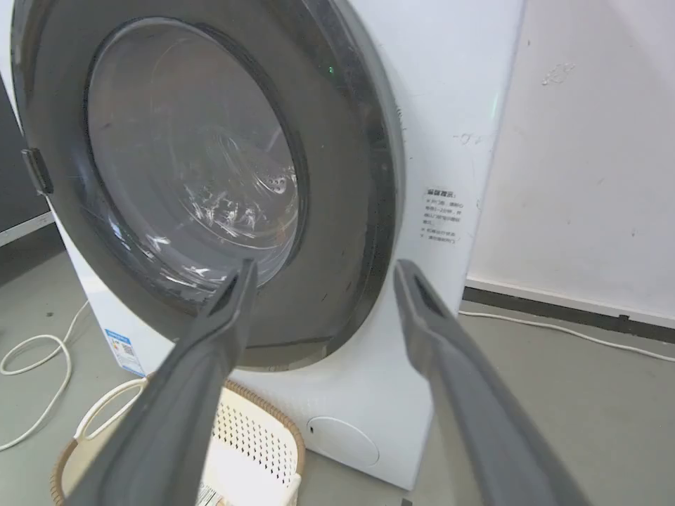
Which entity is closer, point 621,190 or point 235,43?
point 235,43

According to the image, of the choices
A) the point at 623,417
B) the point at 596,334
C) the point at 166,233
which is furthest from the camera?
the point at 596,334

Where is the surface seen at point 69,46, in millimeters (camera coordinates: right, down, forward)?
(-283, -220, 336)

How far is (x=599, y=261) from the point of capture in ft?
2.55

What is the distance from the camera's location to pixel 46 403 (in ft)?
2.12

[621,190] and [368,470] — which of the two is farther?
[621,190]

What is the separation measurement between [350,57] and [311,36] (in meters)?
0.03

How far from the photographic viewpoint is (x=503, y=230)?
2.725ft

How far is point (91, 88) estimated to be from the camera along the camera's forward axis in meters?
0.37

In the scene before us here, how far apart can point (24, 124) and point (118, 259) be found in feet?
0.67

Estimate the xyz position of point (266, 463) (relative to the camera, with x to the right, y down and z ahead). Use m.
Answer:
(-0.114, 0.336, 0.540)

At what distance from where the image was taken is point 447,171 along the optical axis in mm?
274

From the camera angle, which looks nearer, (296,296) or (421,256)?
(421,256)

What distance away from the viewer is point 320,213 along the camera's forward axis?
0.30 metres

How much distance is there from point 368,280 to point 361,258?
0.02 m

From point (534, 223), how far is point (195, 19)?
0.77 m

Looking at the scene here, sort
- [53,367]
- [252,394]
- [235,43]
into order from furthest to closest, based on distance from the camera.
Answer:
[53,367] → [252,394] → [235,43]

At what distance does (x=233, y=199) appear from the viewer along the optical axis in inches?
16.12

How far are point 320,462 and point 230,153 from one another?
509mm

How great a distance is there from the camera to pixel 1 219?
0.92m

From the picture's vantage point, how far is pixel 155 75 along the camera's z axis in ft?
1.16

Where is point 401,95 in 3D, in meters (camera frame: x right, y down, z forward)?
(0.048, -0.118, 0.261)

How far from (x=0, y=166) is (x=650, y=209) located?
5.255 ft
